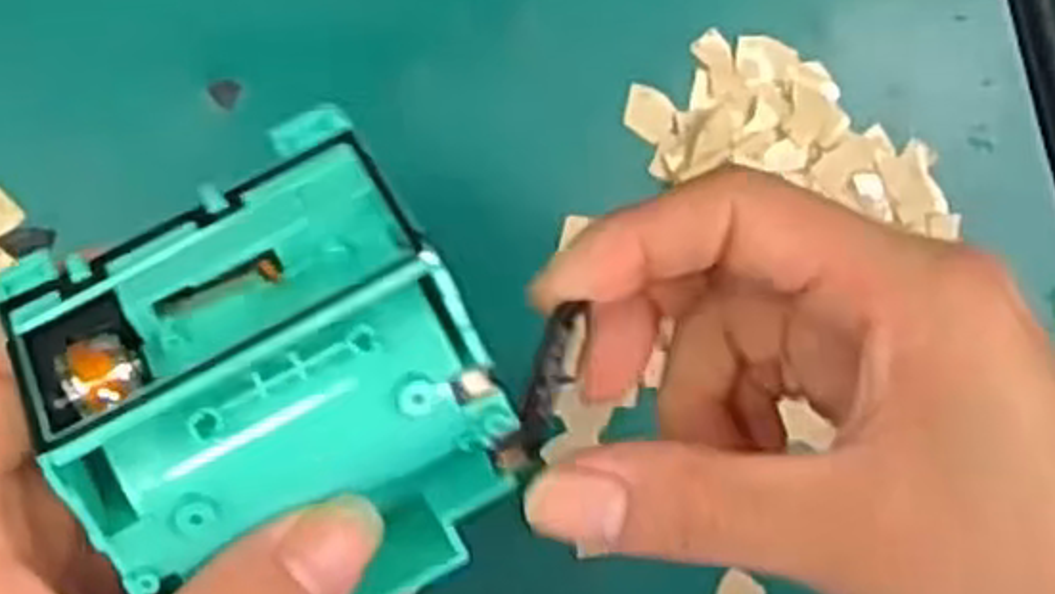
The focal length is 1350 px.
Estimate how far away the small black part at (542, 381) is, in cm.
25.0
